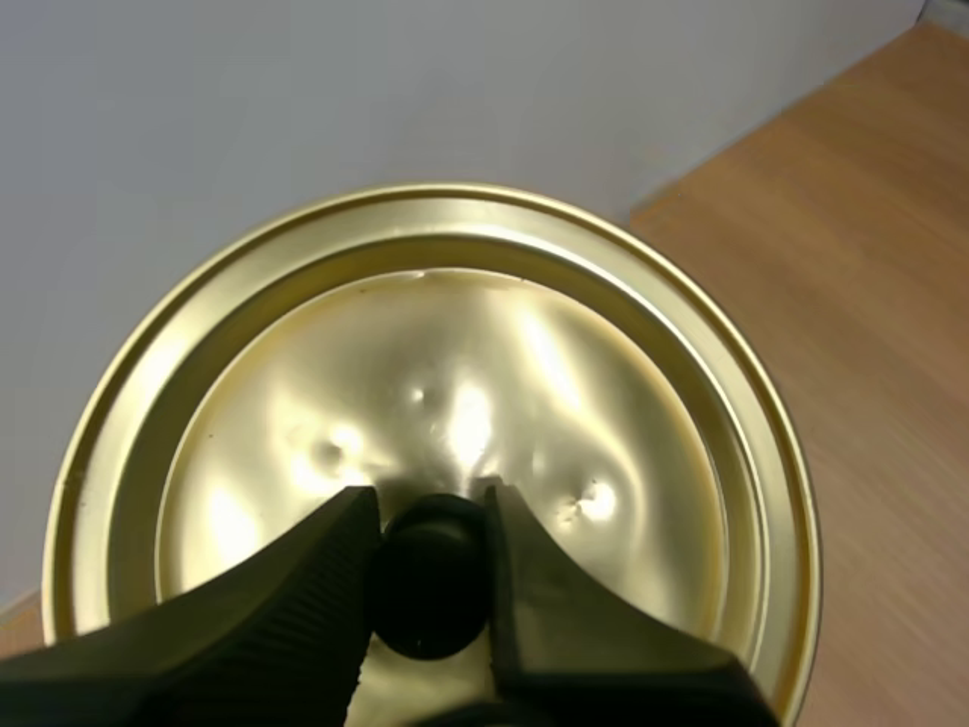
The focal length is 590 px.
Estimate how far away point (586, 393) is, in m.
0.148
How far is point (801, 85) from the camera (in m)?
0.575
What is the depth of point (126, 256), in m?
0.310
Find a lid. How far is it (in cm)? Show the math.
Position in the image: (412, 341)
Edges: (95, 394), (806, 473)
Span in the image = sqrt((806 - 95)^2 + (473 - 394)^2) = 715 px
Physical span ≈ 16.6 cm
Distance from the camera = focal length * physical span / span in the image = 590 * 16.6 / 715 = 13.7 cm
